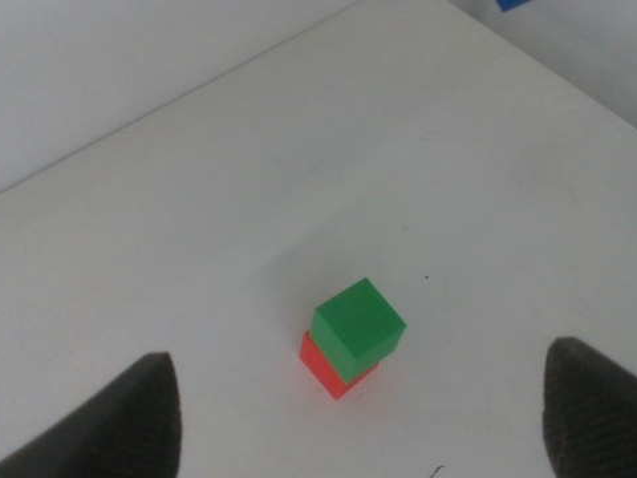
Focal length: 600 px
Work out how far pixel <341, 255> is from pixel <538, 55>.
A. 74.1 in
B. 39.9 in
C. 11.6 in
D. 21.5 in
D

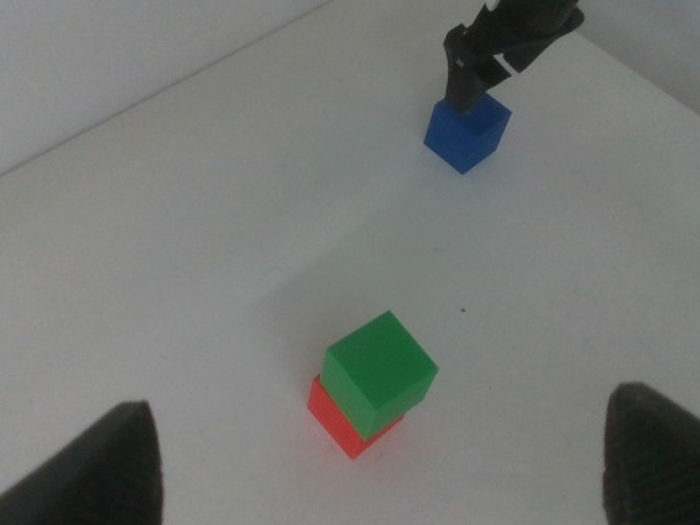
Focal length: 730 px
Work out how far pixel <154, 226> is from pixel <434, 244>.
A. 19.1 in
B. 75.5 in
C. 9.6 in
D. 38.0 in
C

